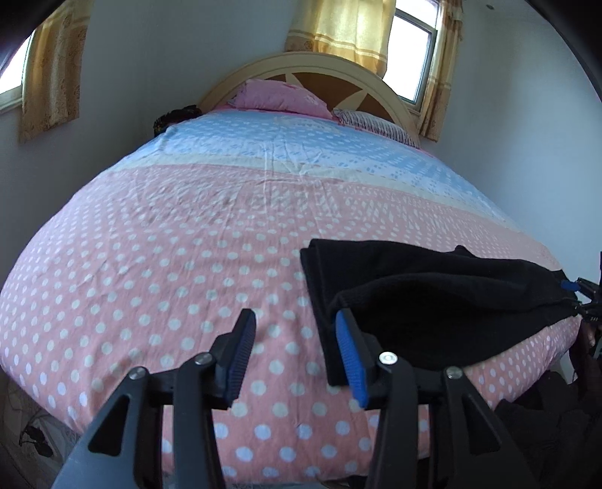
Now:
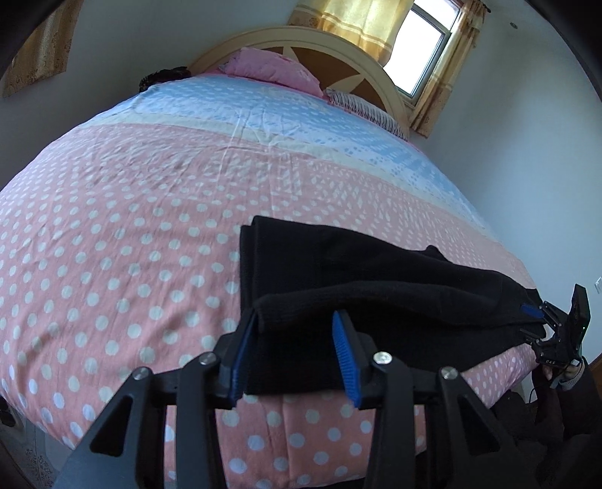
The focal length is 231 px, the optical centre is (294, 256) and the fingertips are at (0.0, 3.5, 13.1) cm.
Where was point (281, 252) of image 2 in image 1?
[341, 267]
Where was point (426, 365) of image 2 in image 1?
[466, 349]
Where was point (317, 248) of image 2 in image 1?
[368, 260]
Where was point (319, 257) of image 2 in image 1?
[371, 267]
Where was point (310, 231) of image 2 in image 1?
[359, 247]
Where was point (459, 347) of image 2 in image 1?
[496, 330]
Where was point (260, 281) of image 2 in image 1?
[329, 292]
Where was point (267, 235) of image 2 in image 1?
[327, 254]
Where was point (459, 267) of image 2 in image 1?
[486, 260]
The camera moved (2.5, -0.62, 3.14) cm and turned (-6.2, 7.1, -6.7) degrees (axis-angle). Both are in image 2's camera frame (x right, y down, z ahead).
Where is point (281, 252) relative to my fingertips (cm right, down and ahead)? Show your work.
Same point in image 1: (341, 267)
Lens distortion: small
Corrected for the turn = (341, 267) rotated by (6.2, -7.1, 6.7) degrees = (312, 246)
Shift in x = 312 - 281 = 31 px
Pixels from centre = 312 - 294 = 18 px
Depth = (focal length · move right - pixels from centre · move ahead) / shift = (231 · 2.5 - 18 · 3.14) / 31 = (577.5 - 56.52) / 31 = 520.98 / 31 = 16.8 cm
Right of the camera = (x - centre x) · depth / focal length = (281 - 294) · 16.8 / 231 = -0.9 cm
Down from the camera = (y - centre y) · depth / focal length = (252 - 256) · 16.8 / 231 = -0.3 cm
Offset = (right, down, depth) - fingertips = (-0.9, -0.3, 16.8) - (0.0, 3.5, 13.1) = (-0.9, -3.8, 3.7) cm
Between the fingers? no
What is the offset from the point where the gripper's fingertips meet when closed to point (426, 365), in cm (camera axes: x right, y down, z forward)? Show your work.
Same point in image 1: (466, 349)
Lens distortion: too large to triangulate
Depth ≈ 16.1 cm
Right of the camera ≈ 11.5 cm
Down from the camera ≈ 9.5 cm
Offset = (right, down, depth) - fingertips = (11.5, 9.5, 16.1) - (0.0, 3.5, 13.1) = (11.5, 6.0, 3.0) cm
Between the fingers? no
